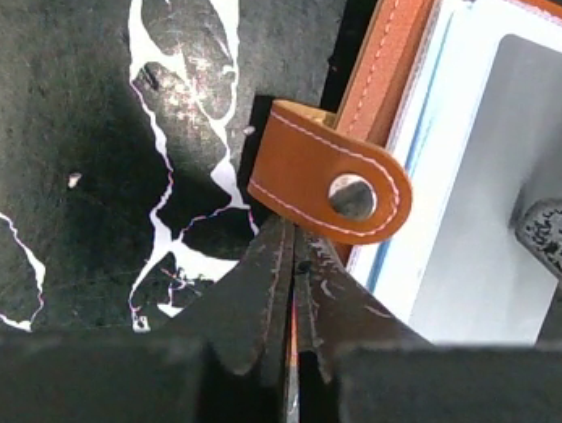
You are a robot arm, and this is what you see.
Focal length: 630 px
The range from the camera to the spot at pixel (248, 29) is 137 millimeters.
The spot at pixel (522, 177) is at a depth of 153 millimeters.
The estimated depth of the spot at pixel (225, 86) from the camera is 139 millimeters.
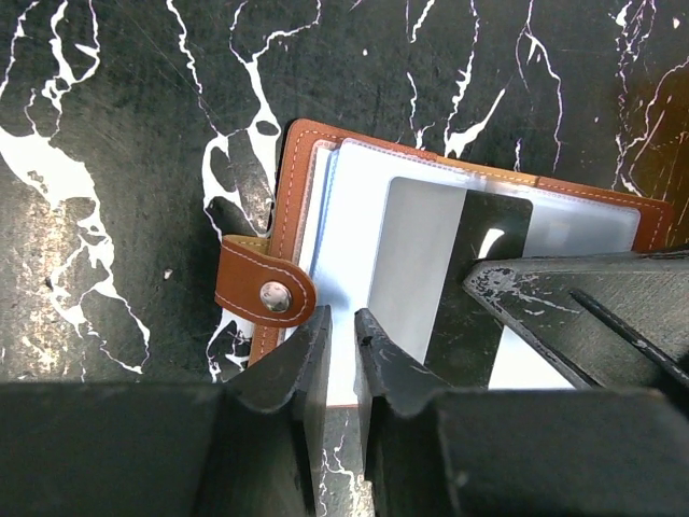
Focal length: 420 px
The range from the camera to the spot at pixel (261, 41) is 131 millimeters.
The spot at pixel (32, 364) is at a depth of 126 millimeters.
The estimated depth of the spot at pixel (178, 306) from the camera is 138 millimeters.
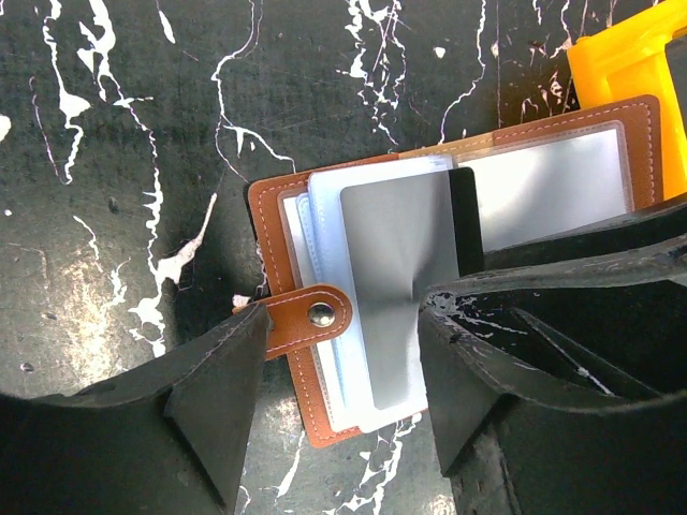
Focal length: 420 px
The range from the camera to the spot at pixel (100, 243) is 137 millimeters.
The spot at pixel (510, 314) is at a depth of 127 millimeters.
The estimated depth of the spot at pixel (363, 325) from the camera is 155 millimeters.
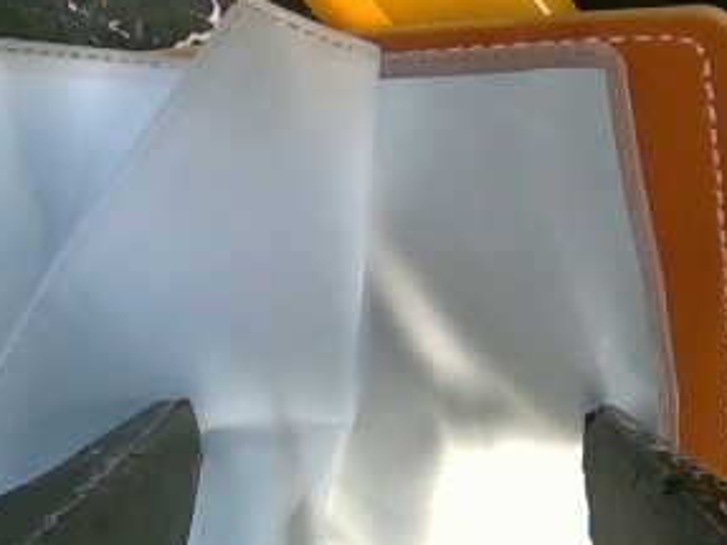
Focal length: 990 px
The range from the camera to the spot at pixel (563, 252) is 139 millimeters.
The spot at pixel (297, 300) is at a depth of 146 millimeters.
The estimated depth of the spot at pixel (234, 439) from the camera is 152 millimeters.
